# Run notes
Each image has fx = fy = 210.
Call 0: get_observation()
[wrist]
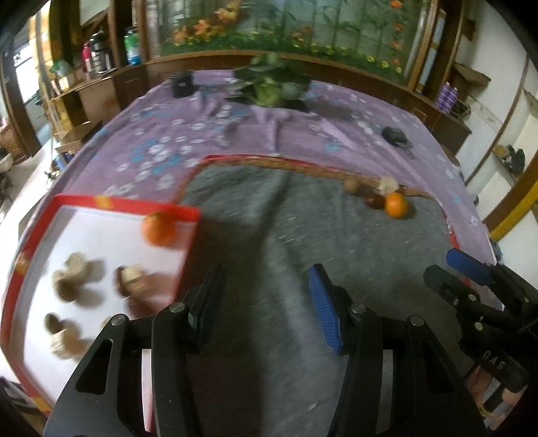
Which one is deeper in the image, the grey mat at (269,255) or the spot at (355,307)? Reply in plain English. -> The grey mat at (269,255) is farther.
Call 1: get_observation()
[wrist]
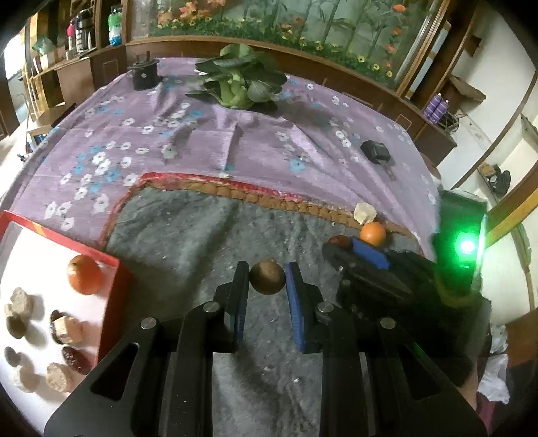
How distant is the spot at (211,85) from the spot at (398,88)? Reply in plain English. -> About 52.1 in, straight-line.
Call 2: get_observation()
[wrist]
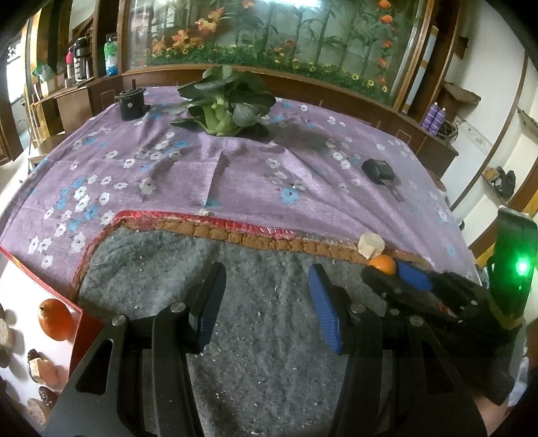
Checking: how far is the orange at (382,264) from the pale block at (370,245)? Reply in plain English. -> Around 0.9 in, point to point.
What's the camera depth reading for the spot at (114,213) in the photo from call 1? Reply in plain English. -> It's 6.7 in away.
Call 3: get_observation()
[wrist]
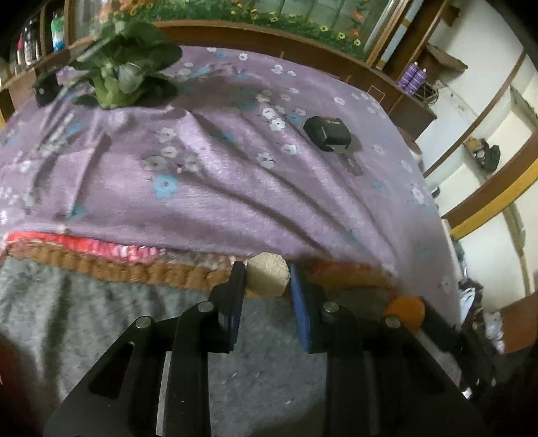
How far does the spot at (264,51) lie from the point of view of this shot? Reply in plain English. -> Close to 31.8 in.
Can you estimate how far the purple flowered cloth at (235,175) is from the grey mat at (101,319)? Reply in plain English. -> About 6.1 in.
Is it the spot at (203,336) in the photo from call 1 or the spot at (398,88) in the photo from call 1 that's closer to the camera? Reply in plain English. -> The spot at (203,336) in the photo from call 1 is nearer.
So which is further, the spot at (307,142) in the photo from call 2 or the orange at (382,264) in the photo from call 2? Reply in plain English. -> Farther: the spot at (307,142) in the photo from call 2
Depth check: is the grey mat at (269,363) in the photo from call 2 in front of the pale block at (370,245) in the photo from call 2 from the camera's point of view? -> yes
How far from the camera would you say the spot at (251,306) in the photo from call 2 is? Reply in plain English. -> 6.0 in.
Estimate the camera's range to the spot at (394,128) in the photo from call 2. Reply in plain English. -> The depth is 42.8 in.
